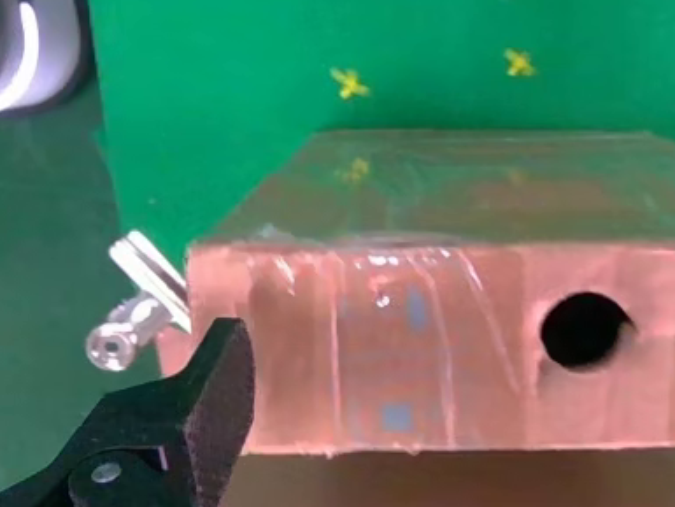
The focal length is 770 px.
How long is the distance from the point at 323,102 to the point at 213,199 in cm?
7.9

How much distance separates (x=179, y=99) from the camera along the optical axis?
16.37 inches

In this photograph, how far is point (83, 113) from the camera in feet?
1.425

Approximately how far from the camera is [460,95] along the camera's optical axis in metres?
0.390

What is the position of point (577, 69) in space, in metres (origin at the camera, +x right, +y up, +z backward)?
(0.120, 0.092, -0.375)

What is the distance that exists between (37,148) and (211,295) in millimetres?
305

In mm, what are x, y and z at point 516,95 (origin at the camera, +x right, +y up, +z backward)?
(91, 80, -384)

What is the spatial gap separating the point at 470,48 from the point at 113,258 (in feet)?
0.735

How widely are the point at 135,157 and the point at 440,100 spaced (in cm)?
16.4

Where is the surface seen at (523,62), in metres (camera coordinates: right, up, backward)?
(0.093, 0.096, -0.379)

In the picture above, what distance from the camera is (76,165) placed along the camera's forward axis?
441 mm

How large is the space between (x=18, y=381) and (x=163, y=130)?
0.183 metres

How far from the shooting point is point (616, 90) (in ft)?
1.227

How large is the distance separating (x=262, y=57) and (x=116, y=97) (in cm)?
8.0

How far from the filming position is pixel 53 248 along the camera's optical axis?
1.494 feet

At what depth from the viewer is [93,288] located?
45.8 cm

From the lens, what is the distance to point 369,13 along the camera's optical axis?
0.387 m

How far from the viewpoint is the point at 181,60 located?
0.411m
